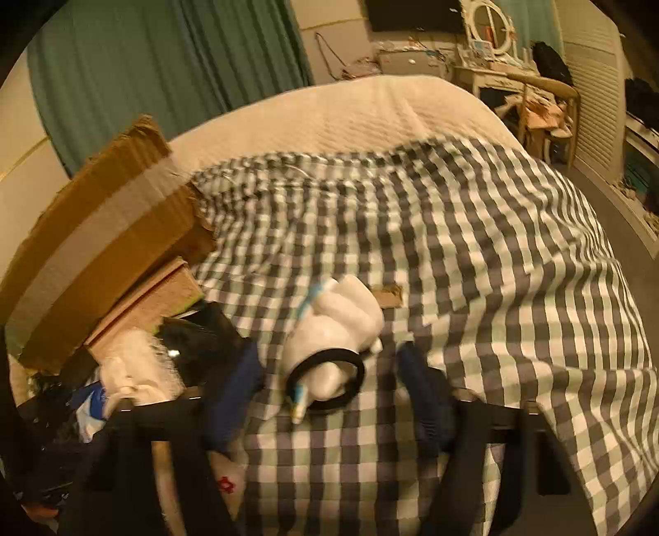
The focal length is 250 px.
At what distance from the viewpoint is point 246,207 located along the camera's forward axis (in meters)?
0.255

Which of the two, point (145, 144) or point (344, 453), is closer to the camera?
point (344, 453)

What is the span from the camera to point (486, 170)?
0.566 ft

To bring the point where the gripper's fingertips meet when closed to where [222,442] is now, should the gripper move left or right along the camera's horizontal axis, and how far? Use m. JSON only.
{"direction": "left", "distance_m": 0.033}

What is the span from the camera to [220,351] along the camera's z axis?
12.6 centimetres

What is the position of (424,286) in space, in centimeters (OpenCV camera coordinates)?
(6.2, 0.7, 15.8)

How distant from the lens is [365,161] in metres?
0.254

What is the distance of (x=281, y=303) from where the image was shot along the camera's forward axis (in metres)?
0.182

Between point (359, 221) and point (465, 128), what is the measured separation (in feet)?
0.588

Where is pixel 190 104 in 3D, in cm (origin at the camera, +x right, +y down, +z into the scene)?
(-110.9, -137.7, 145.5)

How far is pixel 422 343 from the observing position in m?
0.124

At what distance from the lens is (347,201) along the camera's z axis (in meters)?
0.223

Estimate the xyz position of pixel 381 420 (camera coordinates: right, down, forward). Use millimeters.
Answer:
(26, 71, 109)

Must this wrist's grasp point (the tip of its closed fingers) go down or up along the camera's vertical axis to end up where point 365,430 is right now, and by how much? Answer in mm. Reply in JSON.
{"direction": "down", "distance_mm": 39}

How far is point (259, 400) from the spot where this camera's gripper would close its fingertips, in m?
0.057

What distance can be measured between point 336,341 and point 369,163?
0.684 ft

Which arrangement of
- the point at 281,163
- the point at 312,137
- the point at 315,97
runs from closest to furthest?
the point at 281,163, the point at 312,137, the point at 315,97

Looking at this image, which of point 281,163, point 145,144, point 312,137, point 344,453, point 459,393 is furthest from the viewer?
point 312,137

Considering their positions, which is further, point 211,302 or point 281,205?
point 281,205

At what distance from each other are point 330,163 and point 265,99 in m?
2.153

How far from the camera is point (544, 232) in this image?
129 millimetres

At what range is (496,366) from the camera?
101 millimetres

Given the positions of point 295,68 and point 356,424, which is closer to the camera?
point 356,424

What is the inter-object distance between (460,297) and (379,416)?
84 millimetres

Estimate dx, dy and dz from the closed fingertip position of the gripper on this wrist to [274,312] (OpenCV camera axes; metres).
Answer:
(-0.040, -0.011, 0.048)

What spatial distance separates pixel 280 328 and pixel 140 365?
0.094 metres

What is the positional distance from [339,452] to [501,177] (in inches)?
9.07
